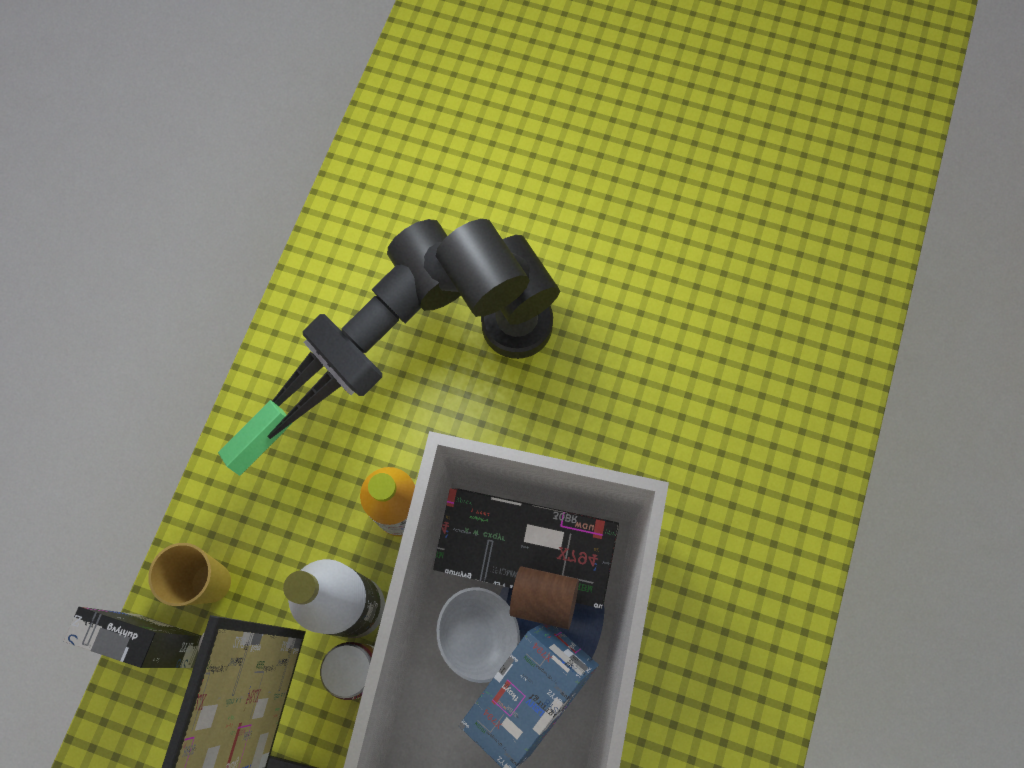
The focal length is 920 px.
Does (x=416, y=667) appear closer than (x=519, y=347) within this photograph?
Yes

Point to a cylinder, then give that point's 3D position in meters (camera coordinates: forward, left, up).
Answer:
(544, 597), at (0.960, -0.034, -0.224)

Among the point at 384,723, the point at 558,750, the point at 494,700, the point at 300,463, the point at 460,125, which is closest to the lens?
the point at 494,700

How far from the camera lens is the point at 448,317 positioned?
1.26 meters

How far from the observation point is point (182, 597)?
1.10 meters

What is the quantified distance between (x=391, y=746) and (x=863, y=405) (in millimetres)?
742

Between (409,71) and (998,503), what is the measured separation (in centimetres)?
149.1

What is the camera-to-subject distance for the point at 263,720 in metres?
0.95

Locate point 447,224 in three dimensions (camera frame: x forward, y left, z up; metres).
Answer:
(1.298, 0.091, 0.226)

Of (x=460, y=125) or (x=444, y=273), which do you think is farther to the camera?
(x=460, y=125)

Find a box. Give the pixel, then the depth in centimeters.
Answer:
(528, 695), 93.3 centimeters

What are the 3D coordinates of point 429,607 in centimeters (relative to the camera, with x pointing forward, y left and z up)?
(113.9, 10.3, -27.8)

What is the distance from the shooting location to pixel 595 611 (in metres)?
1.05

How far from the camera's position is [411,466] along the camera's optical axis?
47.06 inches

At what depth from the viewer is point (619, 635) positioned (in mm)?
1020

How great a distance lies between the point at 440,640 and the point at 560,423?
347 mm

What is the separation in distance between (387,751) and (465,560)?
0.26 meters

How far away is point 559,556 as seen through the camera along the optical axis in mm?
1015

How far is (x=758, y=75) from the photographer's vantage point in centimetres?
136.6
